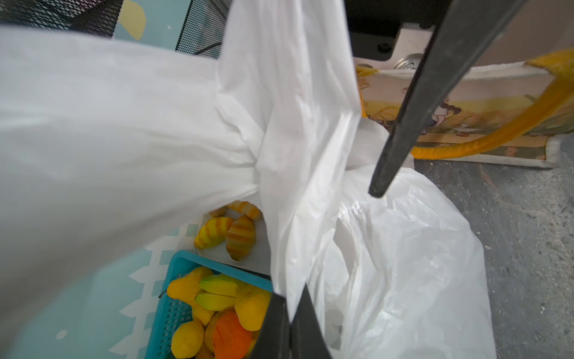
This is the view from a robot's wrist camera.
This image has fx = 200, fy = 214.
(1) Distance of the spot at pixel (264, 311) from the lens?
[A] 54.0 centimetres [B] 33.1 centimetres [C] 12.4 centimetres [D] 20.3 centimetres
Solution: B
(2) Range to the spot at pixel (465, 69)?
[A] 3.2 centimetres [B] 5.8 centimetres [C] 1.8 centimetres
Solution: B
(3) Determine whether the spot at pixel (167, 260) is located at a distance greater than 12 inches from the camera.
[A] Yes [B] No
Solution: A
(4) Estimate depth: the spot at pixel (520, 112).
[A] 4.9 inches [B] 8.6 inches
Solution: B
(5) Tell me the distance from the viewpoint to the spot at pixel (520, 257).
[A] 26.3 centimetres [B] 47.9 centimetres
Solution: A
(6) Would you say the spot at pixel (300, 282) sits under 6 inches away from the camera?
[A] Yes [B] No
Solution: A
